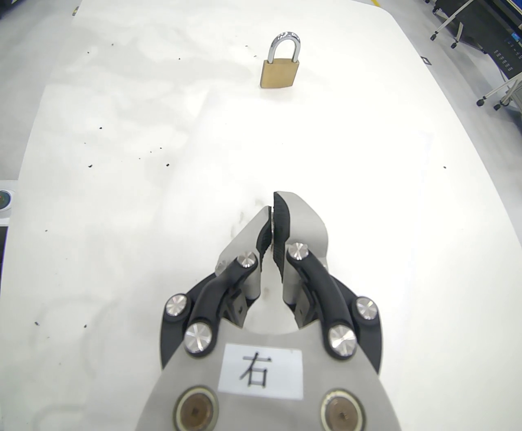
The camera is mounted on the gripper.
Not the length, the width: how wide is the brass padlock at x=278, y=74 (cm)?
My estimate is 4.0 centimeters.
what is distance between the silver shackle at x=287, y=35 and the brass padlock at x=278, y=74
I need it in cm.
Around 4.1 centimeters, point to point.
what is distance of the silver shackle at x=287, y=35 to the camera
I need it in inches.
8.1 inches.
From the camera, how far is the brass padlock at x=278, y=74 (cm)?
Close to 24.0 centimeters.
